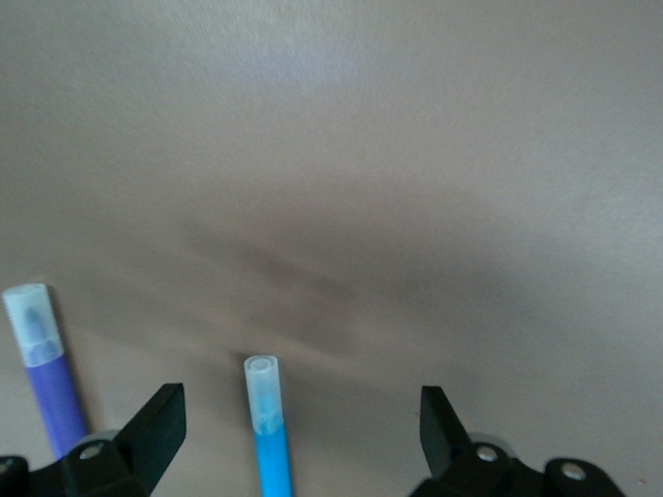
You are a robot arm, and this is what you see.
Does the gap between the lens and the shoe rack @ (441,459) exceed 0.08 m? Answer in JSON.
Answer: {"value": null}
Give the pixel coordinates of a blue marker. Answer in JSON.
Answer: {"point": [268, 419]}
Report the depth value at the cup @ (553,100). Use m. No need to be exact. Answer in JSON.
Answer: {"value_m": null}
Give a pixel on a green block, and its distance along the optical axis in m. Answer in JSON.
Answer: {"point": null, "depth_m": null}
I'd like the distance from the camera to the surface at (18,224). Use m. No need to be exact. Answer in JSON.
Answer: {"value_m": 0.18}
